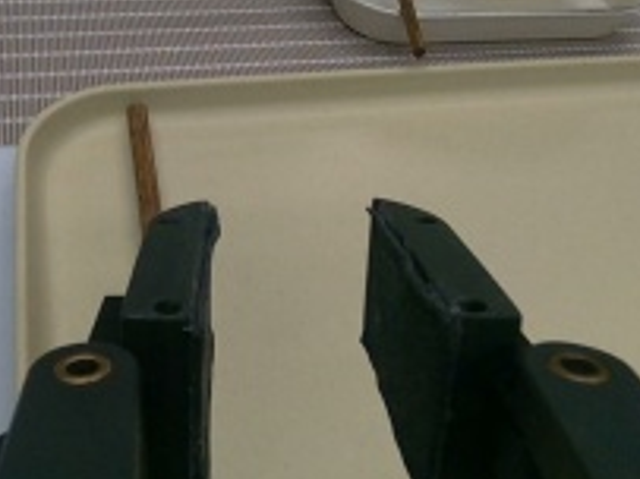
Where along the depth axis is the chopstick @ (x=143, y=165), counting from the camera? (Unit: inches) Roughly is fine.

8 in

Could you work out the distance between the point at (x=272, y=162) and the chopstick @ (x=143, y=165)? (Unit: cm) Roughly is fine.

4 cm

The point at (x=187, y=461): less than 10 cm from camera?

yes

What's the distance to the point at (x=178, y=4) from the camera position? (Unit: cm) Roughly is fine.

29 cm

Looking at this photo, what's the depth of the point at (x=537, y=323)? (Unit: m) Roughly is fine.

0.21 m

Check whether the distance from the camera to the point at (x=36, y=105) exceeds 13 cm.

yes

